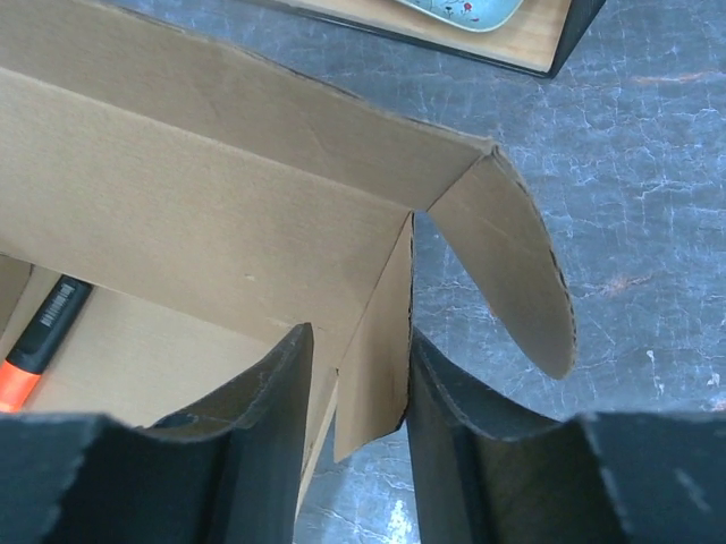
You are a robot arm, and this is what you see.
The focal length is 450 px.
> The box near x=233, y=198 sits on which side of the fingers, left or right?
Left
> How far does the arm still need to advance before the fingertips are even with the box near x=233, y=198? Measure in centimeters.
4.3 cm
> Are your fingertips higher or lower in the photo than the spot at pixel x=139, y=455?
Higher
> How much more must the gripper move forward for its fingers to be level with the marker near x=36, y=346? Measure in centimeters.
8.7 cm
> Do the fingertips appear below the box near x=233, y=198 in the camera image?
Yes
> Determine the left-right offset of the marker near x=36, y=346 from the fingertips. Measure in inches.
Left: 9.2 in
